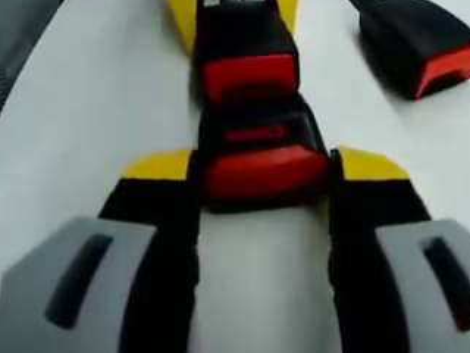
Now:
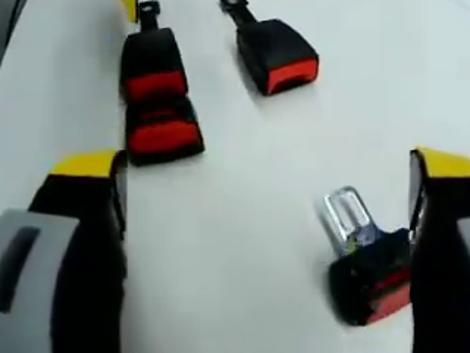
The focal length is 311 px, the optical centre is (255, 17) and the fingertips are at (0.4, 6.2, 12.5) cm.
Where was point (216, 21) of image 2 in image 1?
out of view
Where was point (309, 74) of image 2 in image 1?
[468, 67]
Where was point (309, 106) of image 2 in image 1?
[469, 114]
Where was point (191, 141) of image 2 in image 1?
[315, 178]
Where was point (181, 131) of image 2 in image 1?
[300, 160]
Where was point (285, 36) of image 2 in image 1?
[431, 14]
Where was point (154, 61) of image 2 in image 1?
[249, 40]
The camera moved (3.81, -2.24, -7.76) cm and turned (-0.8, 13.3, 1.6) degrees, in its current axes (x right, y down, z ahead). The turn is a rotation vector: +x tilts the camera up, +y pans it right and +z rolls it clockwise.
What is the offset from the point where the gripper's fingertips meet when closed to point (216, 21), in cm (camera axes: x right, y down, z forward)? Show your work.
In image 1: out of view, so can't triangulate
Depth ≈ 31.8 cm
Right of the camera = (x - centre x) · depth / focal length = (216 - 255) · 31.8 / 311 = -4.0 cm
Down from the camera = (y - centre y) · depth / focal length = (21 - 17) · 31.8 / 311 = 0.4 cm
Offset = (right, down, depth) - fingertips = (-4.0, 0.4, 31.8) - (0.4, 6.2, 12.5) = (-4.4, -5.8, 19.3) cm
Between the fingers? no
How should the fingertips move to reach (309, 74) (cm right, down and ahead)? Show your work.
In image 1: (468, 67)
Lens distortion: too large to triangulate
Depth ≈ 23.8 cm
Right of the camera ≈ 4.2 cm
Down from the camera ≈ 4.5 cm
Offset = (right, down, depth) - fingertips = (4.2, 4.5, 23.8) - (0.4, 6.2, 12.5) = (3.8, -1.7, 11.3) cm
Between the fingers? no
